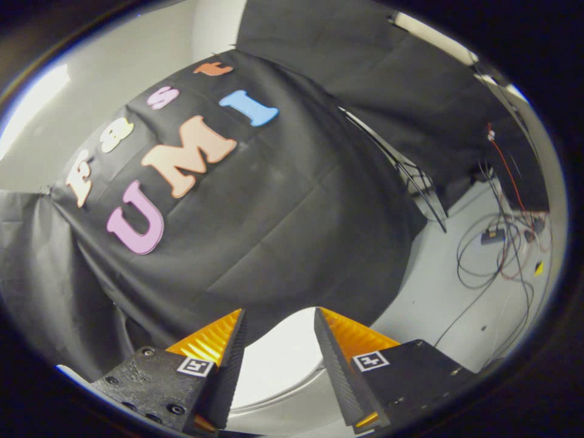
Give an estimate of the distance between the spot at pixel (x=312, y=267) and the creased black cloth booth wall located at (x=277, y=230). Roughly is fine. Spell it out.
Twenty-two centimetres.
Taking 36 centimetres as the threshold, is the spot at pixel (x=155, y=156) beyond it from the camera?
Yes.
The creased black cloth booth wall located at (x=277, y=230) is how far from the camera? Roughly is fine. Spell it out.
Seventy-five centimetres.
Estimate the camera's range to the spot at pixel (x=145, y=140). Roughly is fine. Spell it out.
Sixty-seven centimetres.
